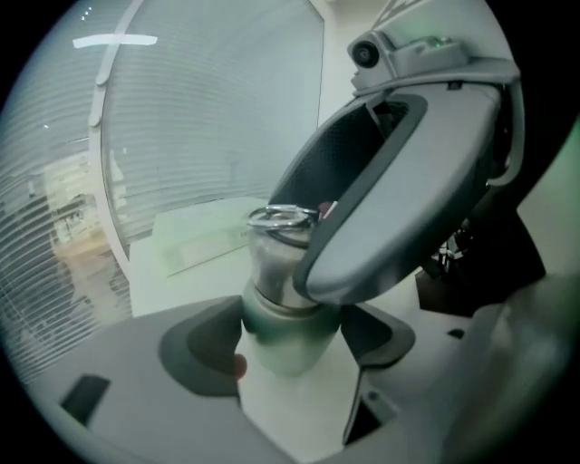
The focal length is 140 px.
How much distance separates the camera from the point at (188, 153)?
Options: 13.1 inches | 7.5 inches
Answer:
13.1 inches
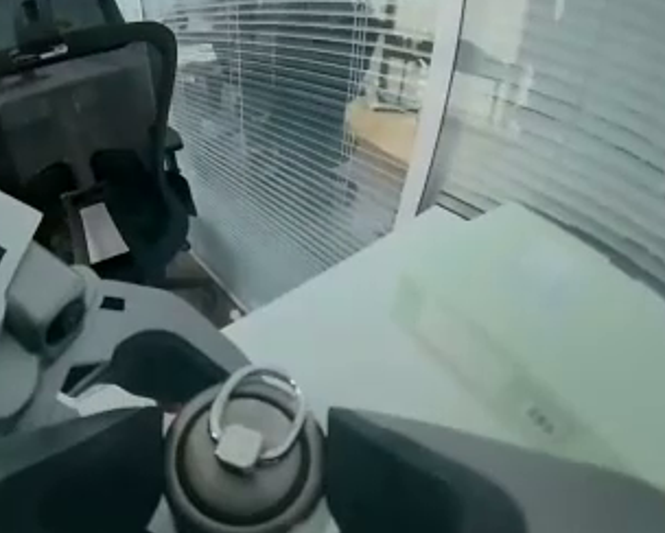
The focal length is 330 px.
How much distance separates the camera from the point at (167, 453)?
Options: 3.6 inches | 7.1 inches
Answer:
3.6 inches
